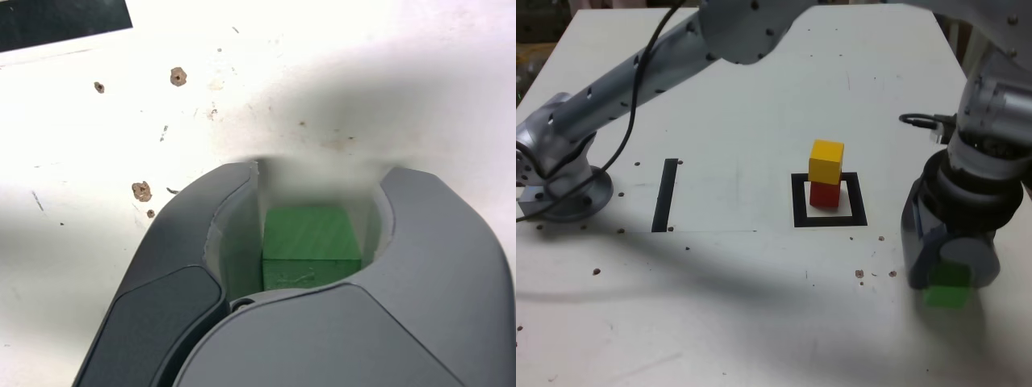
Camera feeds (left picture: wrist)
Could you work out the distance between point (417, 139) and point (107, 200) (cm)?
About 16 cm.
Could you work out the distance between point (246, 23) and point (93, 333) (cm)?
About 23 cm.
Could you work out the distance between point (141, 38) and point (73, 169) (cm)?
About 8 cm.
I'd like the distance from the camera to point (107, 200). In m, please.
The camera is 0.17 m from point (107, 200).
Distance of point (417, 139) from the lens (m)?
0.15 m.
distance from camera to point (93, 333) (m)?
I'd estimate 0.23 m.
